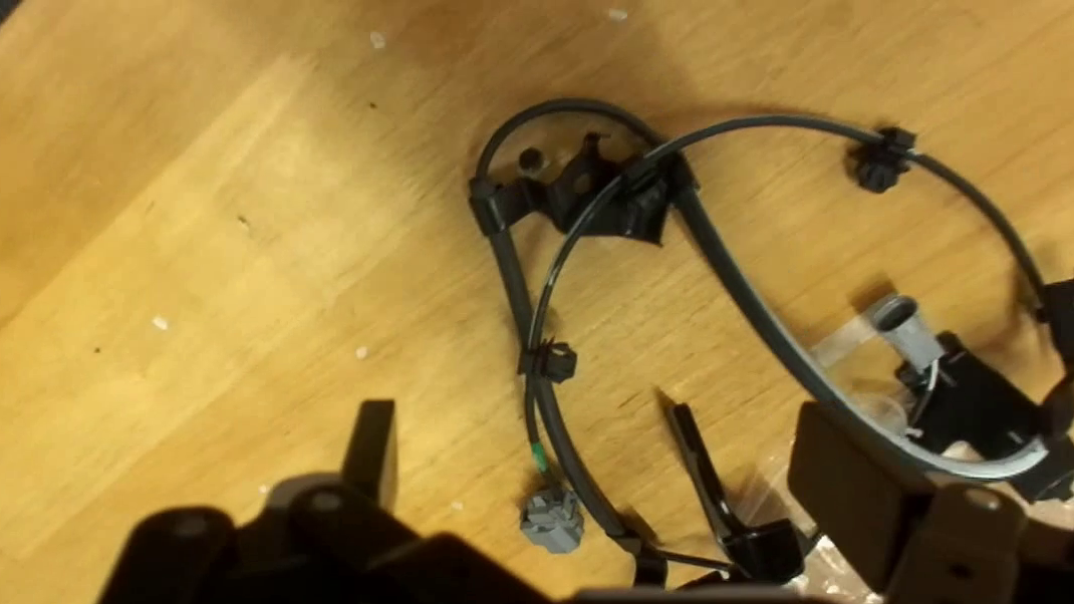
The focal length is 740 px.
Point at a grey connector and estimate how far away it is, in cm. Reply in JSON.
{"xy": [553, 515], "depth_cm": 33.4}
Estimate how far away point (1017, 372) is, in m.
0.31
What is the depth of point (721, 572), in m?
0.35
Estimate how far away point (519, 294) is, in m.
0.28
